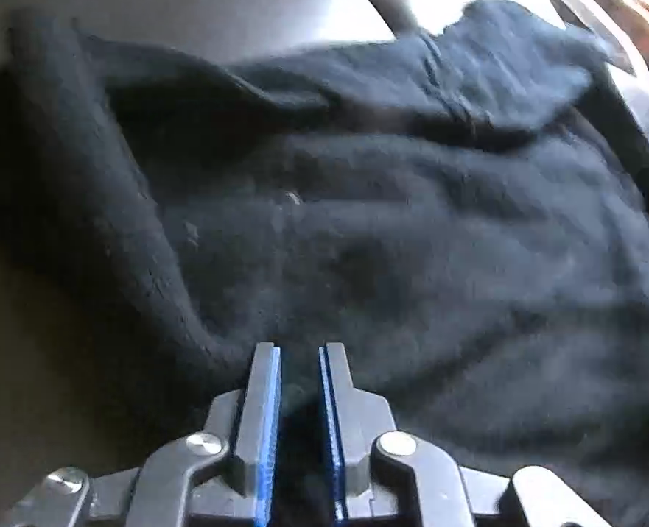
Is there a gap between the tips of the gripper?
Yes, they're apart.

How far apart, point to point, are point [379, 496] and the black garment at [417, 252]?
10.1 centimetres

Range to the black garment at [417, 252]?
16.0 centimetres

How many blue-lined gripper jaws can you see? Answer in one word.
Two

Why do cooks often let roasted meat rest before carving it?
Resting helps the meat hold on to its juices when it is cut.

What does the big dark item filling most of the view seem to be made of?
It seems to be made of soft, dark fabric.

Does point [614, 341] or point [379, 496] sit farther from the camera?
Point [614, 341]

